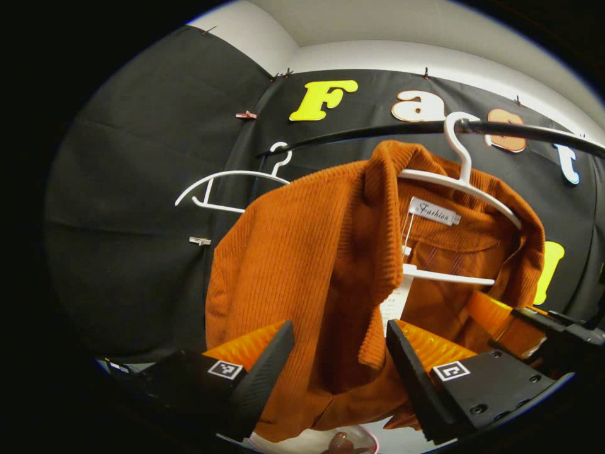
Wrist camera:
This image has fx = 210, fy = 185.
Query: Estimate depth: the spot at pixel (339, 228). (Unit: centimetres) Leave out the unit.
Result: 14.6
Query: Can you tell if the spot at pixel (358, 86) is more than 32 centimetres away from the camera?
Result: yep
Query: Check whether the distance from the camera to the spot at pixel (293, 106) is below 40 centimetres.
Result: nope
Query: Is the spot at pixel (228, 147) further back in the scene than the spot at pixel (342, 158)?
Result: yep
